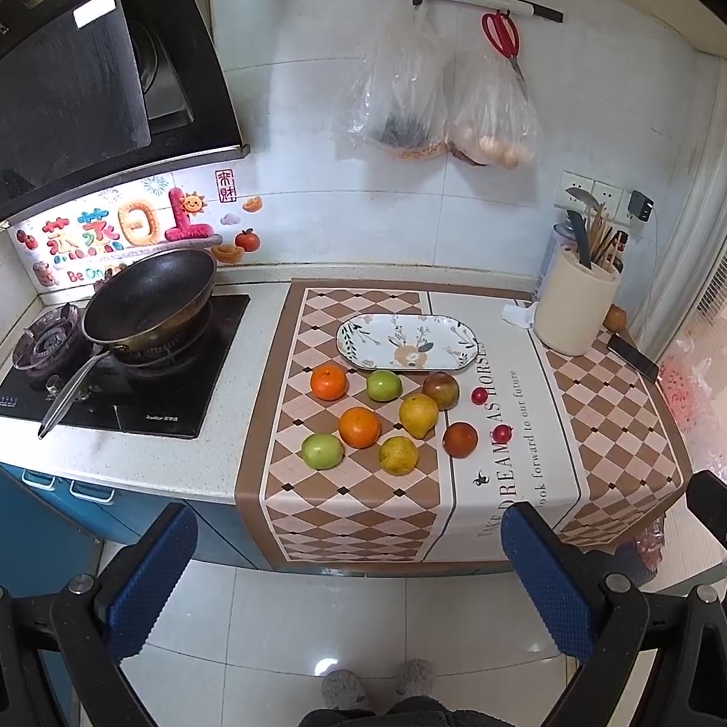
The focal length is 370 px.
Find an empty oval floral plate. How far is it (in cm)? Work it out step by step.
Position in the image: (407, 342)
Edge pixels: (336, 340), (481, 345)
Size in the image = √((481 − 336)² + (345 − 340)²) = 145 px
True size ≈ 28.4 cm
Distance = focal length × true size / size in the image = 370 × 28.4 / 145 = 72.5 cm
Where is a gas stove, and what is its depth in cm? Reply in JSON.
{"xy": [117, 373], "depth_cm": 68.3}
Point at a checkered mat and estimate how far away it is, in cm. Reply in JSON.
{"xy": [346, 517], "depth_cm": 54.0}
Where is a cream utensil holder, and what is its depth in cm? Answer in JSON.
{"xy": [577, 306], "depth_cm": 61.6}
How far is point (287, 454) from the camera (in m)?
0.571
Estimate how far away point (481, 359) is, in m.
0.696
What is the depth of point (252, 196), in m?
0.708
